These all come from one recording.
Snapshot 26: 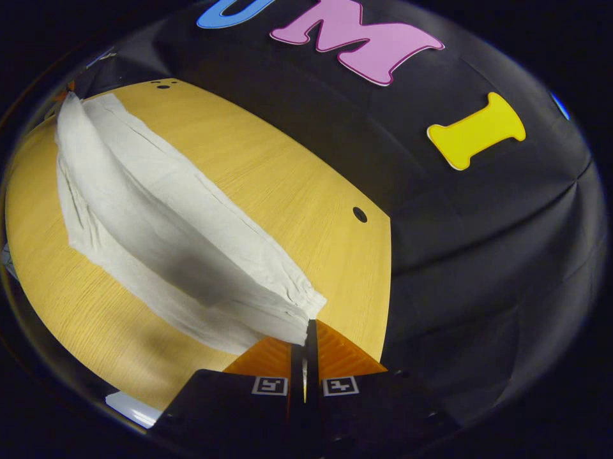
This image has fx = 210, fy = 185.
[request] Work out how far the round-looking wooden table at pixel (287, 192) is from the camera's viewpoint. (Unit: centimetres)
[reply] 44.7 cm
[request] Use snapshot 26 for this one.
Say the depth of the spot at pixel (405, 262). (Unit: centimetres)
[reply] 69.8 cm
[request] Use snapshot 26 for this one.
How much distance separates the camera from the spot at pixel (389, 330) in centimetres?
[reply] 61.1 cm
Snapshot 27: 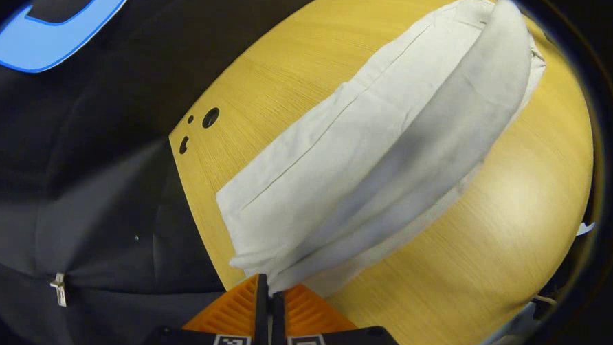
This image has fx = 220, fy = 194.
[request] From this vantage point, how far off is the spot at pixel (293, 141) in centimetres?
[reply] 28.9 cm
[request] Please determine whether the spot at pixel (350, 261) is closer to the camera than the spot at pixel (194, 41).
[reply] yep
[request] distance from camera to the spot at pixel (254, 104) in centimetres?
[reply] 38.8 cm
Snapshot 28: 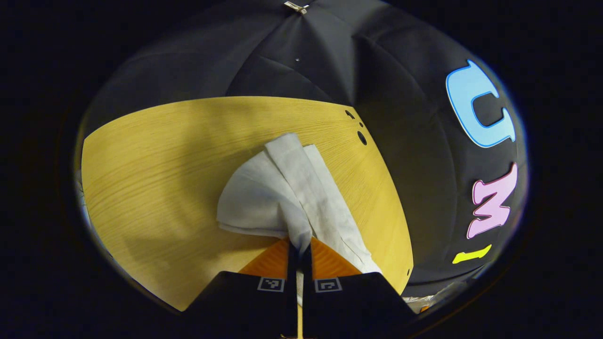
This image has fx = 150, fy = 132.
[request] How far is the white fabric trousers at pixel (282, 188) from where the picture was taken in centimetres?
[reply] 14.9 cm
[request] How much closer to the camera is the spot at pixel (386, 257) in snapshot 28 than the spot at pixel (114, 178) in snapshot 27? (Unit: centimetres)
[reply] 12.4 cm
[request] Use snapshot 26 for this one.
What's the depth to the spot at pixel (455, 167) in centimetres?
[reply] 44.7 cm
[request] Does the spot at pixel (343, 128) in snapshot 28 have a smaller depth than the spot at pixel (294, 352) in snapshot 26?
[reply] nope
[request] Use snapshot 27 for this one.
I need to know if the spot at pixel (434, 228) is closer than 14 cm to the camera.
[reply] nope
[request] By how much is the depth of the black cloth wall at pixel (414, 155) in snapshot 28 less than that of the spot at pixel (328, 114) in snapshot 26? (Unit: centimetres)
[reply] 12.3 cm
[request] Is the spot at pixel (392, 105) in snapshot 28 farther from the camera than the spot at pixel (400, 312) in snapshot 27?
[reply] yep
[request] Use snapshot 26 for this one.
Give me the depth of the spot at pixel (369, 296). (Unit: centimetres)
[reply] 39.4 cm
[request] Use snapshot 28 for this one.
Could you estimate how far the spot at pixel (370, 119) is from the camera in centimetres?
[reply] 43.0 cm
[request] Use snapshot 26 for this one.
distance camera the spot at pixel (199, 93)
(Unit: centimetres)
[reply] 52.1 cm
